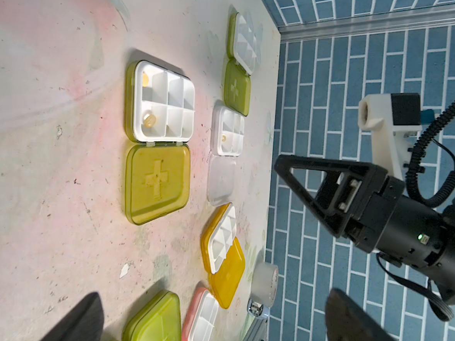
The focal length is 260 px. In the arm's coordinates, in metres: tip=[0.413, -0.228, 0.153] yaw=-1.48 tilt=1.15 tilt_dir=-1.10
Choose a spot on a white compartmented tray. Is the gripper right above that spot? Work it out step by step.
White compartmented tray: pixel (164, 89)
Spot straight below the gripper: (5, 226)
Offset right in the picture ≈ 0.134 m
Offset up in the picture ≈ 0.082 m
Picture right, in the arm's axes = (cos(yaw), sin(yaw)) = (cos(-1.48), sin(-1.48)) = (0.091, -0.996)
Picture up, in the arm's axes = (-sin(yaw), cos(yaw)) = (0.996, 0.091)
Move = offset right · picture right + offset up · picture up = 0.134 · (0.091, -0.996) + 0.082 · (0.996, 0.091) = (0.094, -0.126) m
Goal = tip + move = (0.413, -0.228) + (0.094, -0.126) = (0.507, -0.354) m
Distance to move = √(0.094² + (-0.126)²) = 0.157 m
Lined up (within 0.02 m)? 0.157 ≥ 0.02, so no
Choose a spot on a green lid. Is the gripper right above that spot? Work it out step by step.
Green lid: pixel (236, 93)
Spot straight below the gripper: (5, 226)
Offset right in the picture ≈ 0.337 m
Offset up in the picture ≈ 0.091 m
Picture right, in the arm's axes = (cos(yaw), sin(yaw)) = (cos(-1.48), sin(-1.48)) = (0.091, -0.996)
Picture up, in the arm's axes = (-sin(yaw), cos(yaw)) = (0.996, 0.091)
Move = offset right · picture right + offset up · picture up = 0.337 · (0.091, -0.996) + 0.091 · (0.996, 0.091) = (0.121, -0.327) m
Goal = tip + move = (0.413, -0.228) + (0.121, -0.327) = (0.534, -0.555) m
Distance to move = √(0.121² + (-0.327)²) = 0.349 m
Lined up (within 0.02 m)? 0.349 ≥ 0.02, so no
